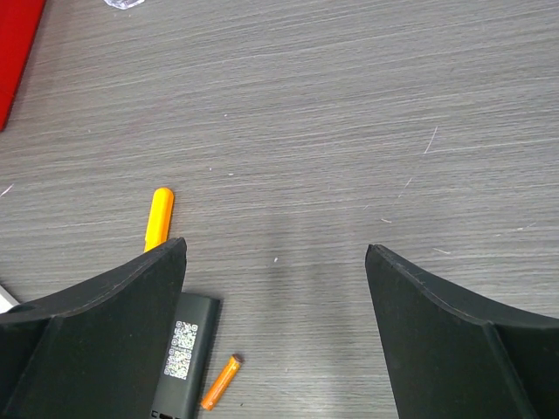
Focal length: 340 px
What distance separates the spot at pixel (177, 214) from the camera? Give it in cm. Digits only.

31.6

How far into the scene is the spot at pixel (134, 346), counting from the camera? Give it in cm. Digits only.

9.9

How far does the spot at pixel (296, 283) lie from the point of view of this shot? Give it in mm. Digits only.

277

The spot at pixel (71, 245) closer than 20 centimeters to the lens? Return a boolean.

False

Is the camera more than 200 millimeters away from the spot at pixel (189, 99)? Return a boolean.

True

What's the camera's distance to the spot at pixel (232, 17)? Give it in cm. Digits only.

37.2

